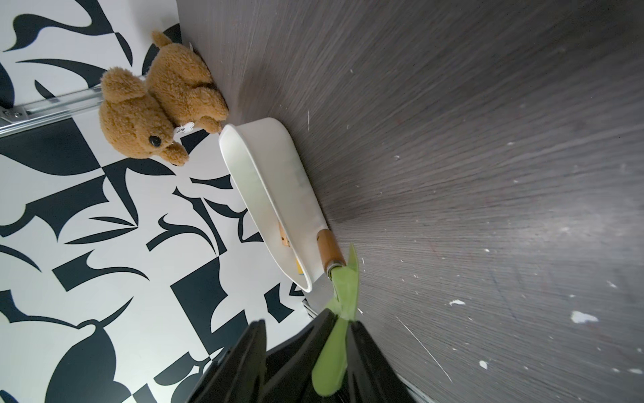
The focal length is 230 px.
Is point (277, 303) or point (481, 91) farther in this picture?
point (277, 303)

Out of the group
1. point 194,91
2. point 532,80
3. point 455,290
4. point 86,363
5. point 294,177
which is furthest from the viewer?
point 86,363

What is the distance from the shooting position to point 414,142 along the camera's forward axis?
0.16 meters

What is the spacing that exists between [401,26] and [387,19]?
0.036 feet

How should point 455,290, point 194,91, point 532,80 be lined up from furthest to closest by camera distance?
point 194,91 → point 455,290 → point 532,80

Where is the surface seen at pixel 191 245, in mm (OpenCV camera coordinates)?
(-335, 110, 638)

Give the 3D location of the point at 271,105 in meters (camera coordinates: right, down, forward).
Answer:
(-0.052, -0.122, 0.302)

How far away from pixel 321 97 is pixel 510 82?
5.67 inches

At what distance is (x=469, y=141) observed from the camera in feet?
0.42

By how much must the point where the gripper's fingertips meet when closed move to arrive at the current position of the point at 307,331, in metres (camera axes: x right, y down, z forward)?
(-0.003, 0.041, 0.077)

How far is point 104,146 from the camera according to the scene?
1.931 ft

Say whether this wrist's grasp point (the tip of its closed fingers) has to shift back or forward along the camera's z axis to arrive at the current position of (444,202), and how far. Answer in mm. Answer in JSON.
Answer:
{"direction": "forward", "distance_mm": 65}

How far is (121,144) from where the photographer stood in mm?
409

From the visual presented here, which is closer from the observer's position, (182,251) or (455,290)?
(455,290)

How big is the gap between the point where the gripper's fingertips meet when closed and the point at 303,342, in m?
0.09

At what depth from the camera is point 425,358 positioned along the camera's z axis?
11.07 inches

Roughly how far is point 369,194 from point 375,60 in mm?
109

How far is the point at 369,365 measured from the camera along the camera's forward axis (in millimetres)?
66

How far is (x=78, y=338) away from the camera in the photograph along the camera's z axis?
53.7 centimetres

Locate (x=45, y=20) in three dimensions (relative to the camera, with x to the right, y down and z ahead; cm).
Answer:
(-46.9, -30.2, 39.9)

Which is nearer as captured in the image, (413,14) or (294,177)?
(413,14)

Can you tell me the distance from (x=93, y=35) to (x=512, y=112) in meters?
0.69

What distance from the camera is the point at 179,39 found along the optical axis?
1.727 feet

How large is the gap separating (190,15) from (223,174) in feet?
1.22

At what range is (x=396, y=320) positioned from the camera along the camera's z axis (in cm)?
29.9

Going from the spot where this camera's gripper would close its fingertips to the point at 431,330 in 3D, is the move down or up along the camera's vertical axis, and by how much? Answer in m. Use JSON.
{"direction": "down", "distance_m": 0.078}

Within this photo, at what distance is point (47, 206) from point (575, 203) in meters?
0.86
